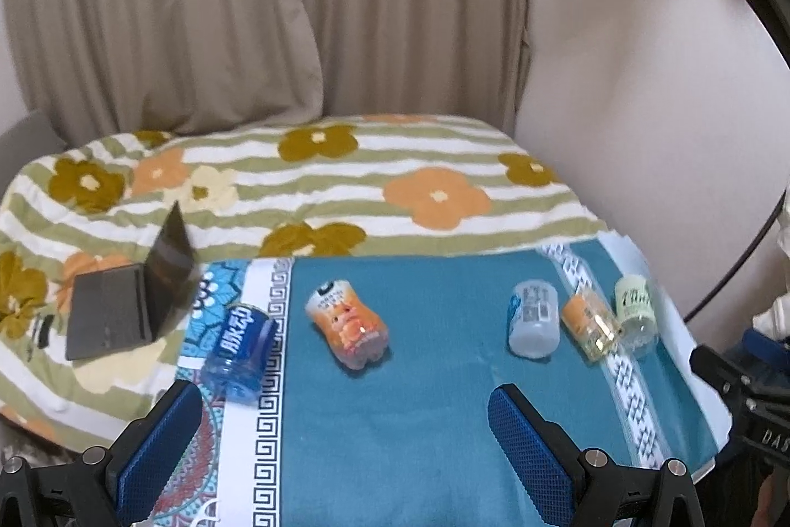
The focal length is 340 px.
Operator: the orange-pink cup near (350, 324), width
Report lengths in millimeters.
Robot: about 53 mm
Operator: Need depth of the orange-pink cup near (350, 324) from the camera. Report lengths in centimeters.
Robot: about 32.5 cm
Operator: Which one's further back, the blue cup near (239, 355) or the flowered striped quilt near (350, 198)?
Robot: the flowered striped quilt
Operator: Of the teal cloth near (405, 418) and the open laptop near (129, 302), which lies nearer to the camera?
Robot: the teal cloth
